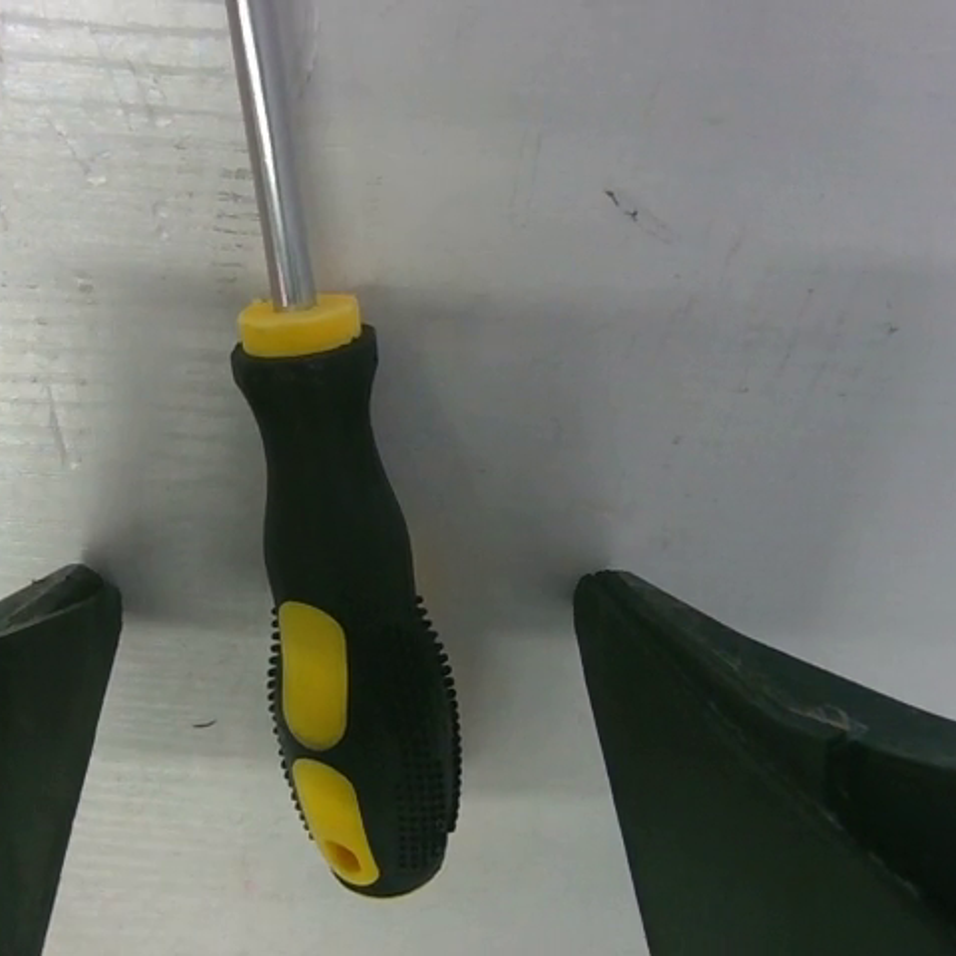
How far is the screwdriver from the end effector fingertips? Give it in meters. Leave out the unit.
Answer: 0.025
